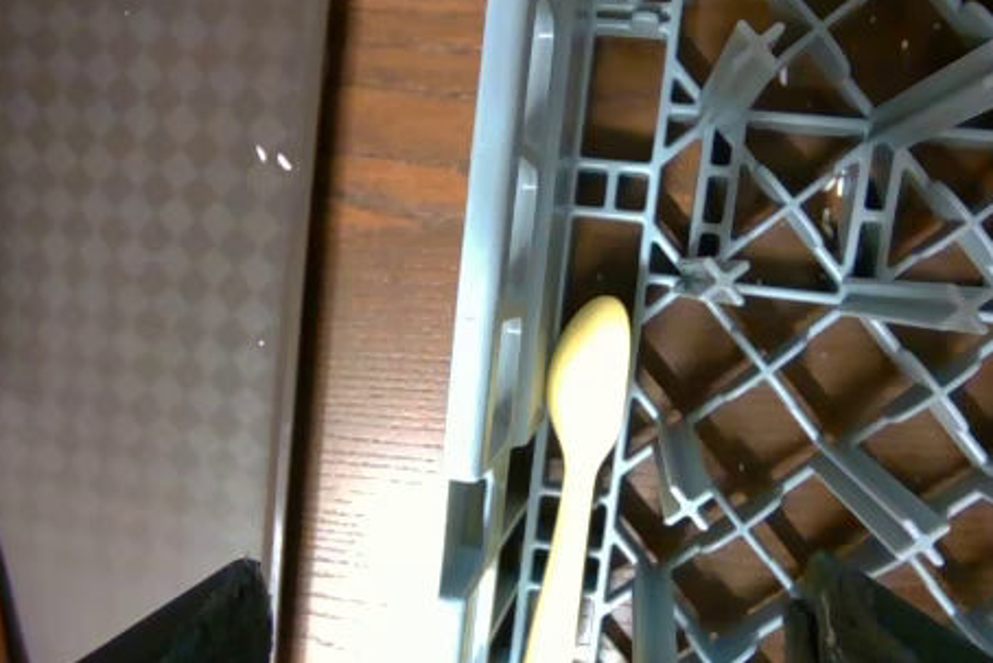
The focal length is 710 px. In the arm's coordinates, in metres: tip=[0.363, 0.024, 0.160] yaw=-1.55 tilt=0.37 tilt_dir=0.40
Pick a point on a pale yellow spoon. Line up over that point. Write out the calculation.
Pale yellow spoon: pixel (587, 381)
Where the gripper would land: (581, 434)
Error right in the image ~ 0.002 m
Error up in the image ~ 0.017 m
Image right, in the arm's axes = (cos(yaw), sin(yaw)) = (cos(-1.55), sin(-1.55)) = (0.021, -1.000)
Image up, in the arm's axes = (-sin(yaw), cos(yaw)) = (1.000, 0.021)
Move = error right * image right + error up * image up = 0.002 * (0.021, -1.000) + 0.017 * (1.000, 0.021) = (0.017, -0.002) m
Goal = tip + move = (0.363, 0.024) + (0.017, -0.002) = (0.380, 0.022) m
Length of the move = sqrt(0.017**2 + (-0.002)**2) = 0.017 m
Already lined up (within 0.02 m)? 0.017 < 0.02, so yes
